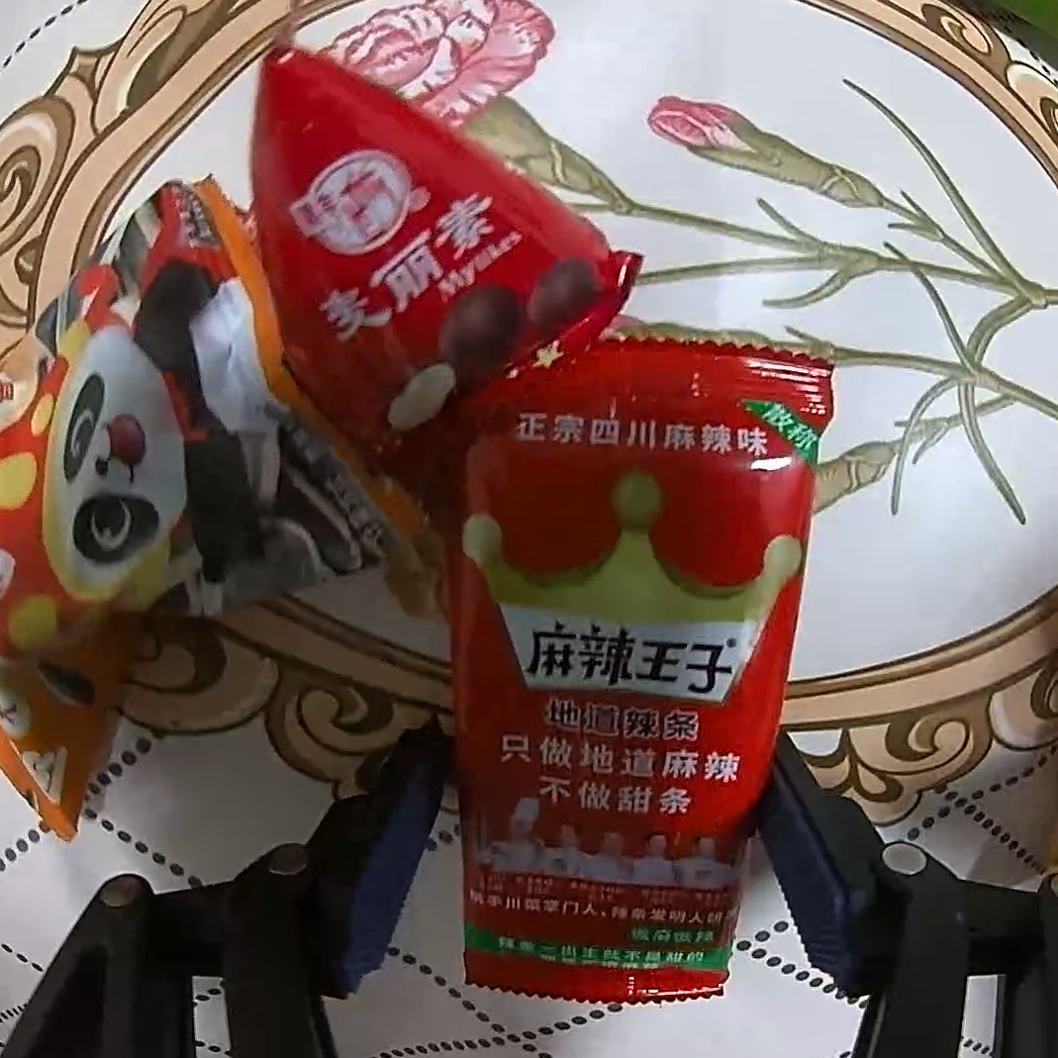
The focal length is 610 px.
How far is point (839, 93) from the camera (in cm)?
10.1
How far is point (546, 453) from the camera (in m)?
0.079
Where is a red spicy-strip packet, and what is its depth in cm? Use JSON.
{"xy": [626, 640], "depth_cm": 8.4}
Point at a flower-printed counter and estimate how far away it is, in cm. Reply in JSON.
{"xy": [785, 106], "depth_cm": 10.2}
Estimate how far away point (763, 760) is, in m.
0.093
